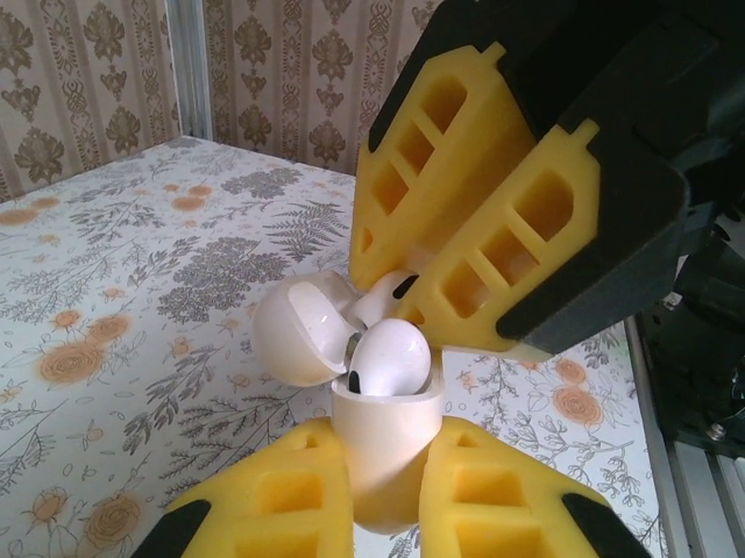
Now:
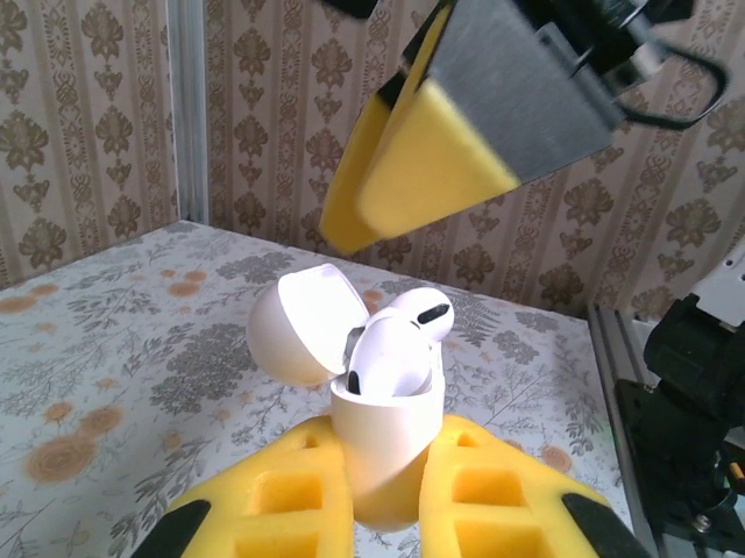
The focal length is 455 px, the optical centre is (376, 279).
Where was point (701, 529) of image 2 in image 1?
[715, 437]
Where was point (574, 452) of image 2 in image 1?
[589, 365]
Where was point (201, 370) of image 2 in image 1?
[209, 281]
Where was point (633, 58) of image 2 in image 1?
moved
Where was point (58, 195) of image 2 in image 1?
[51, 103]
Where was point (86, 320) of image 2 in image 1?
[90, 232]
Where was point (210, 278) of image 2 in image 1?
[215, 193]
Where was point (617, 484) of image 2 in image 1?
[631, 395]
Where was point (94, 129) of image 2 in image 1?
[82, 29]
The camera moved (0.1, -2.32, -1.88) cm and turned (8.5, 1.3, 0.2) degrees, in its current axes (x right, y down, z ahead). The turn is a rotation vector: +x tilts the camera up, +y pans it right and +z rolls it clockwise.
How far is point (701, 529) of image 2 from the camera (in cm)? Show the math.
Match in image 1: (715, 437)
Lens distortion: small
Corrected for the turn = (715, 437) rotated by (-8.5, -1.3, -0.2) degrees = (721, 513)
Disparity in x = 721 − 701 = 20 px
Pixels from centre = 721 − 376 = 345 px
Depth = (focal length × move right − pixels from centre × move ahead) ÷ disparity = (455 × 0.1 − 345 × (-1.88)) ÷ 20 = (45.5 − (-648.6)) ÷ 20 = 694.1 ÷ 20 = 34.7 cm
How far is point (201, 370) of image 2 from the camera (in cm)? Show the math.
Match in image 1: (209, 281)
Lens distortion: small
Corrected for the turn = (209, 281) rotated by (-8.5, -1.3, -0.2) degrees = (195, 350)
Disparity in y = 350 − 370 = -20 px
Pixels from centre = 350 − 279 = 71 px
Depth = (focal length × move down − pixels from centre × move ahead) ÷ disparity = (455 × (-2.32) − 71 × (-1.88)) ÷ (-20) = (-1055.6 − (-133.48)) ÷ (-20) = -922.12 ÷ (-20) = 46.1 cm
